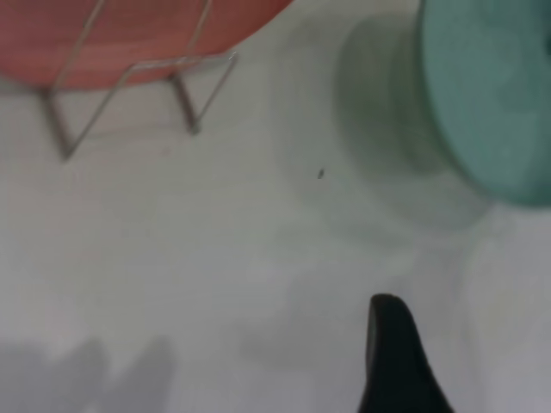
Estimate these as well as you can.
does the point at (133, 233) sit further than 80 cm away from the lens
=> no
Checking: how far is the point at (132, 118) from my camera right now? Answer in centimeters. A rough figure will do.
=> 34 cm
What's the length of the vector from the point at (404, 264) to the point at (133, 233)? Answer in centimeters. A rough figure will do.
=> 21 cm
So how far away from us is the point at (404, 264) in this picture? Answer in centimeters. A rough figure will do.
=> 42 cm
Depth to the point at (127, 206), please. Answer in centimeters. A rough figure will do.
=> 33 cm
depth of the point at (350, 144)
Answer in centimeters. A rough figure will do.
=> 42 cm
